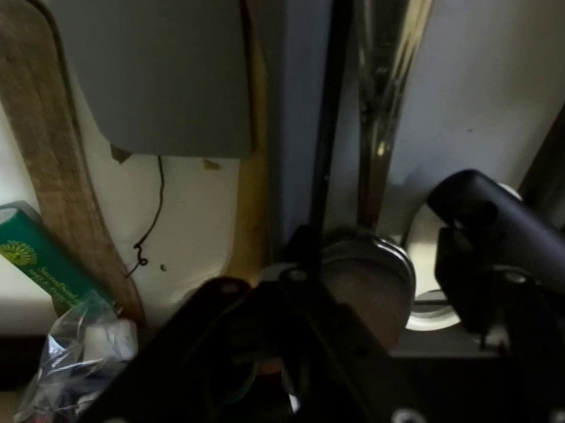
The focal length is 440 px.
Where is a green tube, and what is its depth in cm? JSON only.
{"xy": [14, 235], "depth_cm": 19.5}
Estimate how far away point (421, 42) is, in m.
0.137
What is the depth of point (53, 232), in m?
0.209
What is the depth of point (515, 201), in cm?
16.0
